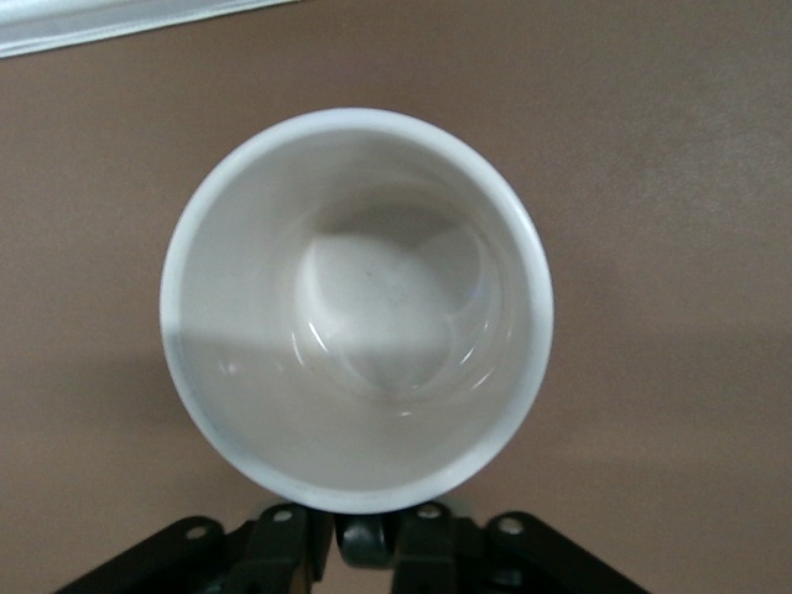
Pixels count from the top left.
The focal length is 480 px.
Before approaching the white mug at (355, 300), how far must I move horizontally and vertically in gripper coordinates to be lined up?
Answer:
left: 0.5 cm, up: 5.7 cm
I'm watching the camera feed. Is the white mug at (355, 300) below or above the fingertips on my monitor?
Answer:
above
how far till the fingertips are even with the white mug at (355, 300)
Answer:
2.7 cm
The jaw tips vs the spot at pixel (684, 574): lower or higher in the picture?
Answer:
higher
